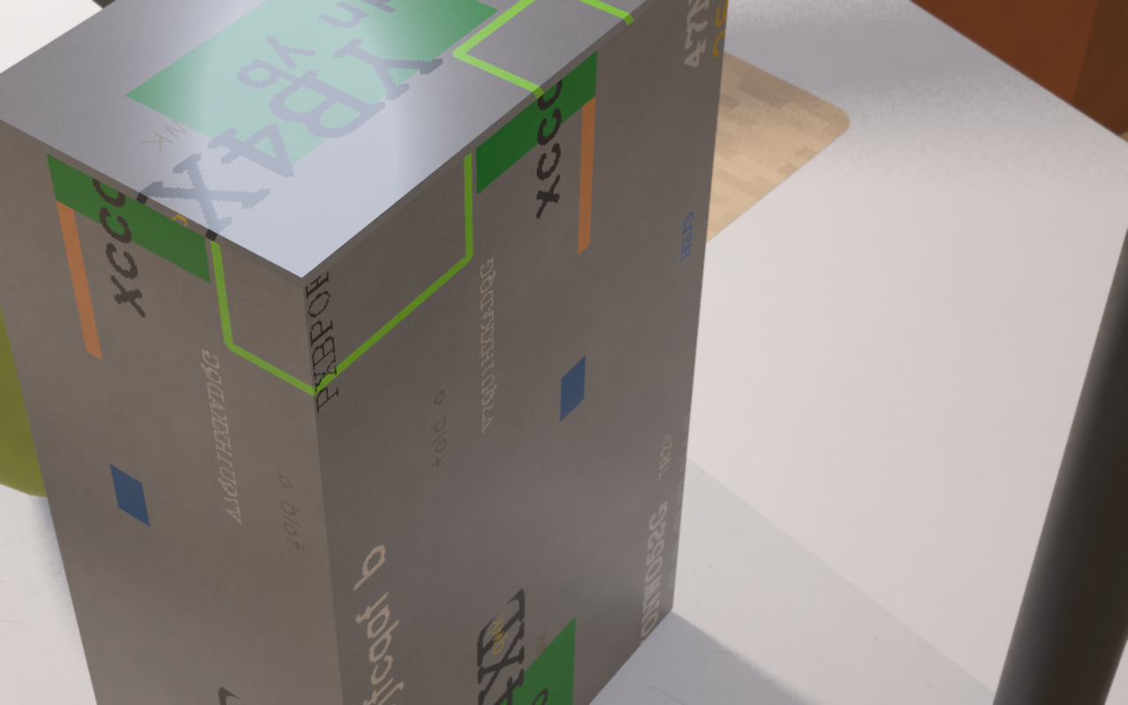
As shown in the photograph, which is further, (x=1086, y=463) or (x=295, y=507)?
(x=1086, y=463)

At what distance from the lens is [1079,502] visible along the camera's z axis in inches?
13.20

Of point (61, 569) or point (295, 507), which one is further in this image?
point (61, 569)

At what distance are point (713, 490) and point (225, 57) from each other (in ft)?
0.634

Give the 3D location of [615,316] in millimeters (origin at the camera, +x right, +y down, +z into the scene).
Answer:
(8, -6, 322)

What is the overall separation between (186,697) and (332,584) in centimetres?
6.6

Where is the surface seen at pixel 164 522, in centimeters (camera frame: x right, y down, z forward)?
(-6.0, 2.6, 29.9)

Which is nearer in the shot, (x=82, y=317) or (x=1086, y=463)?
(x=82, y=317)

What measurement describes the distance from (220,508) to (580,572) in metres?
0.090

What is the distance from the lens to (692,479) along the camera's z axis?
43.6cm

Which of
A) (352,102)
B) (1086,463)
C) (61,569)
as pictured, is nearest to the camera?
(352,102)

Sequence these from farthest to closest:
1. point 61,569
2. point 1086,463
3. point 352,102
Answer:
1. point 61,569
2. point 1086,463
3. point 352,102

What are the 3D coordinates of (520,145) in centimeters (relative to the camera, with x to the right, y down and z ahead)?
(-0.6, -2.8, 27.0)

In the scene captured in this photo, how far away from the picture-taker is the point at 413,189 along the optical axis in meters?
0.253

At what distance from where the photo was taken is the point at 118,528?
310 millimetres

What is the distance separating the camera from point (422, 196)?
254mm

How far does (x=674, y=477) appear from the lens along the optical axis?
0.377 metres

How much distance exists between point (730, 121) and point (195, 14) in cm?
73.0

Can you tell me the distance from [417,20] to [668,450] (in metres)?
0.116

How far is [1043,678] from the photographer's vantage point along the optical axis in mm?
366

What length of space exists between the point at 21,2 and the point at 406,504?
1.083 feet

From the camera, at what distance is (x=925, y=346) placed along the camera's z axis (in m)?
0.878

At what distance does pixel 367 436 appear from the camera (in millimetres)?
269
